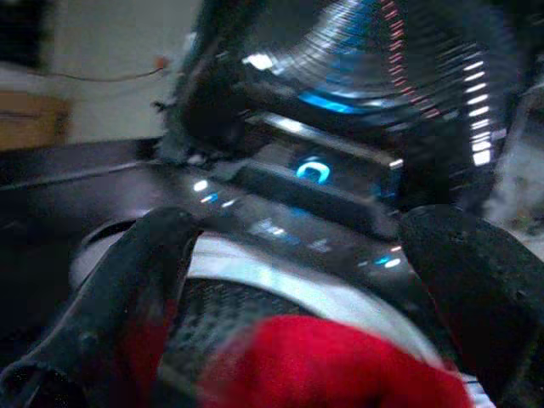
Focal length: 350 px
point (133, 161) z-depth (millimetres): 484
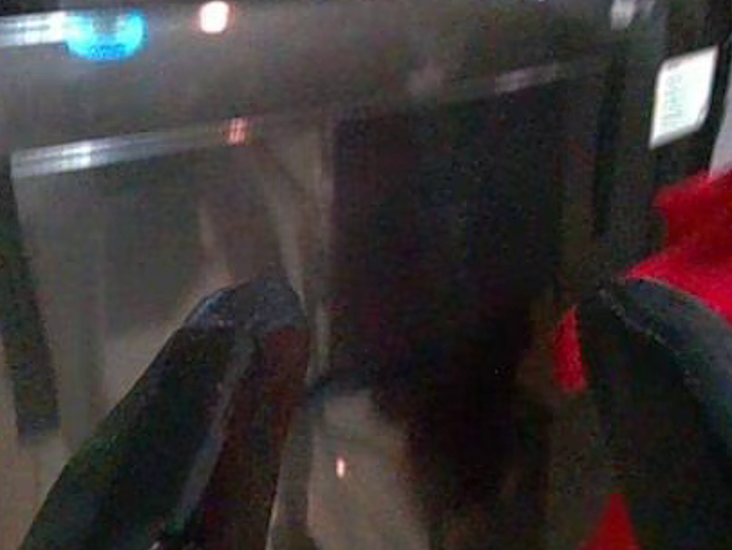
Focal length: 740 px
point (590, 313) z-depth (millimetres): 98
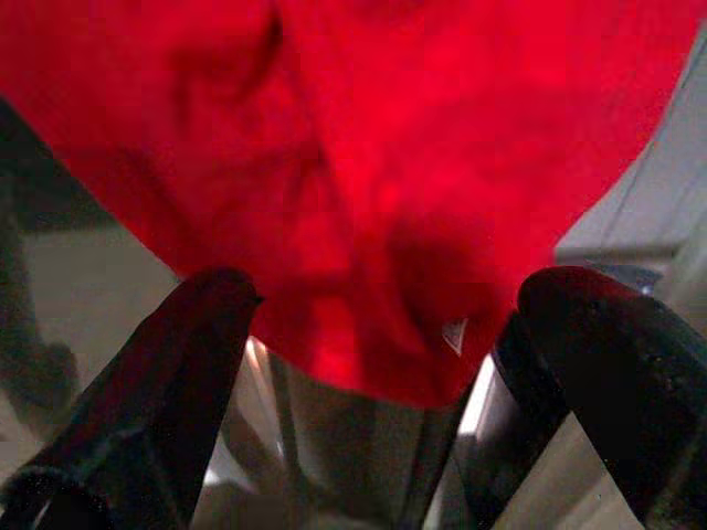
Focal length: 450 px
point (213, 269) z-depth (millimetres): 93
